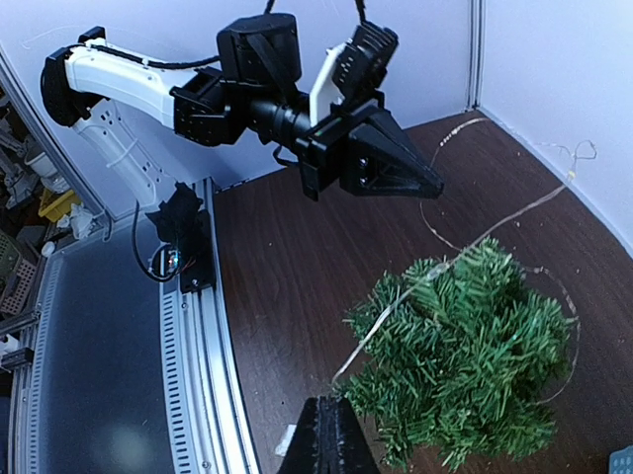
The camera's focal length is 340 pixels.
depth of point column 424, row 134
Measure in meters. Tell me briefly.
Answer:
Estimated at 0.737 metres.
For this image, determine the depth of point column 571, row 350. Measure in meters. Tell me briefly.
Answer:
Looks like 0.374 metres.
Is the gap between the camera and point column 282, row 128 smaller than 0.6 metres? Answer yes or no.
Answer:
yes
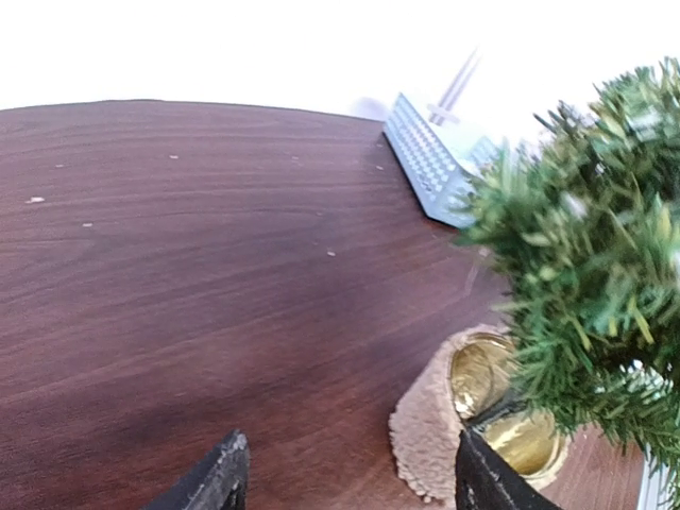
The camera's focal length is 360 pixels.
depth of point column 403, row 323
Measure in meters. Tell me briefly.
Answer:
Estimated at 0.288 metres.
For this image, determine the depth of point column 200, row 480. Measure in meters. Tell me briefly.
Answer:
Looks like 0.064 metres.
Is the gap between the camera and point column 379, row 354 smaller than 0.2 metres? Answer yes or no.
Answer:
no
